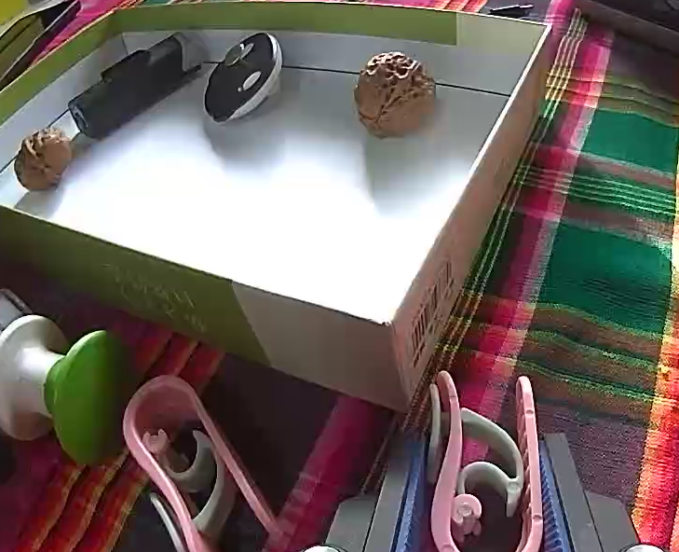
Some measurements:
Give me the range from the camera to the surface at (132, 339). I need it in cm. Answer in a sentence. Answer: In this image, the depth of the surface at (132, 339) is roughly 16.7 centimetres.
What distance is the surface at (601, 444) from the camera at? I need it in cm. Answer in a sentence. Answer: In this image, the depth of the surface at (601, 444) is roughly 11.9 centimetres.
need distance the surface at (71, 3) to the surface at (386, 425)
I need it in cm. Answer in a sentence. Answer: Taking depth into account, the surface at (71, 3) and the surface at (386, 425) are 44.8 centimetres apart.
